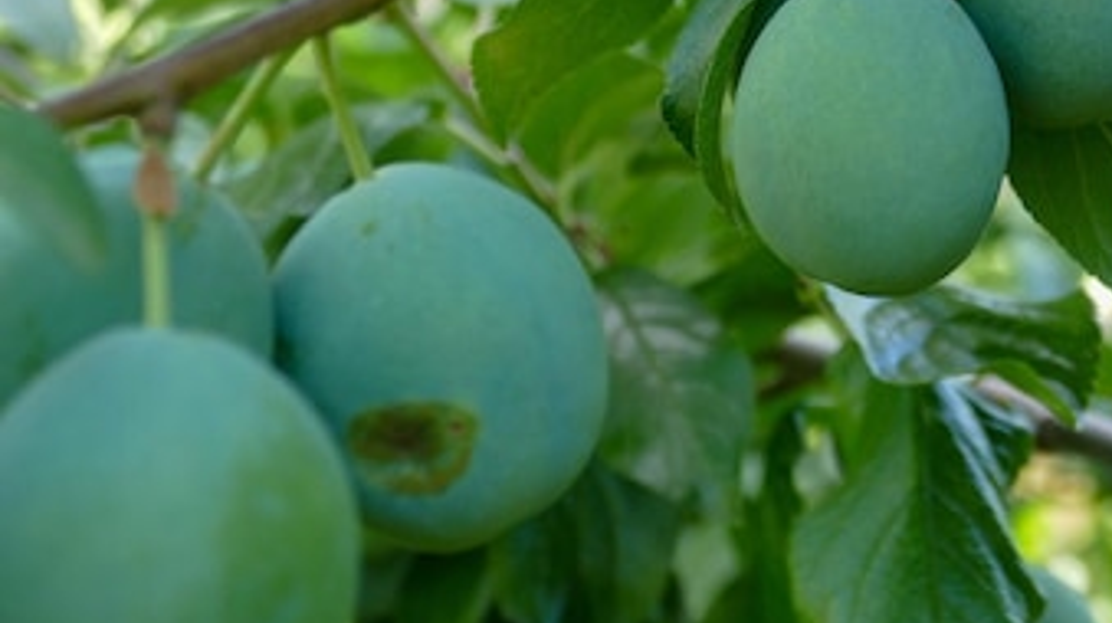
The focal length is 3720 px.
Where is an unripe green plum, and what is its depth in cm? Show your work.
Location: (444, 352)
Edge pixels: (378, 172), (506, 529)
Span in pixels = √((506 − 378)² + (529 − 172)²) = 379 px
Physical span ≈ 4.1 cm
Depth = focal length × physical span ÷ span in pixels = 3720 × 4.1 ÷ 379 = 40.2 cm
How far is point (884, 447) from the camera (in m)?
0.56
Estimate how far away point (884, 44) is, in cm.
42.6
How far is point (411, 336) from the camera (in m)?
0.40
